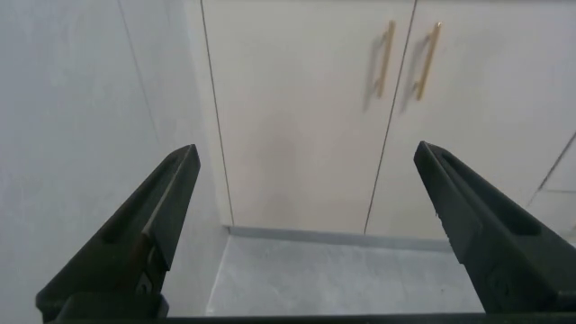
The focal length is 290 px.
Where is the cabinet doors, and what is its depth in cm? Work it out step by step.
Position in the image: (306, 90)
Opposite edges: (218, 117), (388, 117)
Span in pixels = 388 - 218 = 170 px
Actual span ≈ 38.2 cm
Depth = focal length × actual span / span in pixels = 290 × 38.2 / 170 = 65.2 cm
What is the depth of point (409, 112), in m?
0.63
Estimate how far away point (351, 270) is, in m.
0.88
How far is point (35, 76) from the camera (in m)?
0.28
